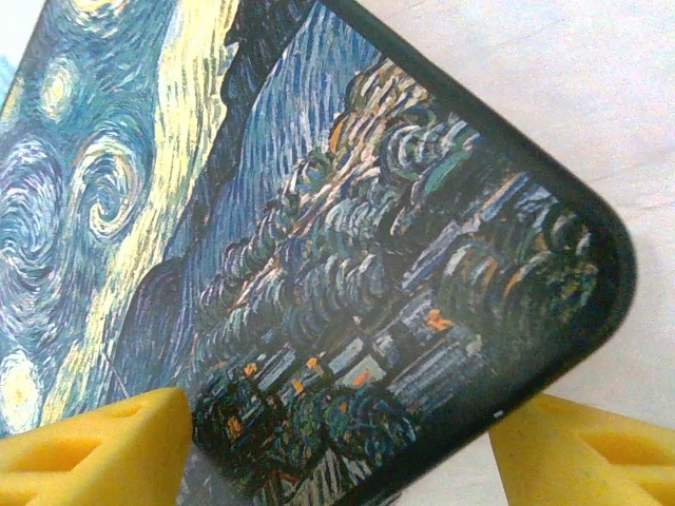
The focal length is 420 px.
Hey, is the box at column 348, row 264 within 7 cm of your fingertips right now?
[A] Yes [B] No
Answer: [A] Yes
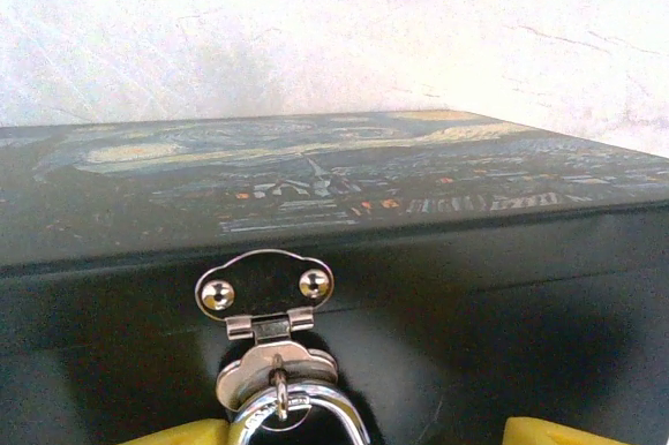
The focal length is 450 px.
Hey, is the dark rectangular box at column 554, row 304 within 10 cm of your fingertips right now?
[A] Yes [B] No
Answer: [A] Yes
